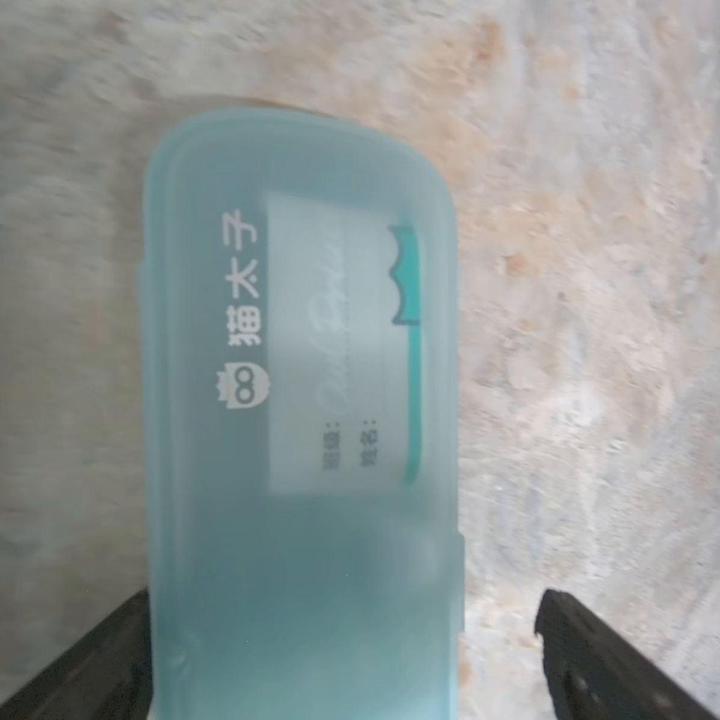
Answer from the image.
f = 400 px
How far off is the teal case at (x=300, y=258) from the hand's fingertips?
approx. 0.077 meters
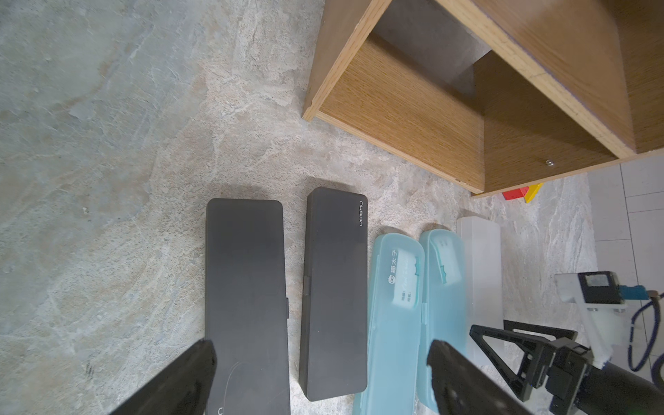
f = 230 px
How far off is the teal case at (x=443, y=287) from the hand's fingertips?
approx. 0.272 meters
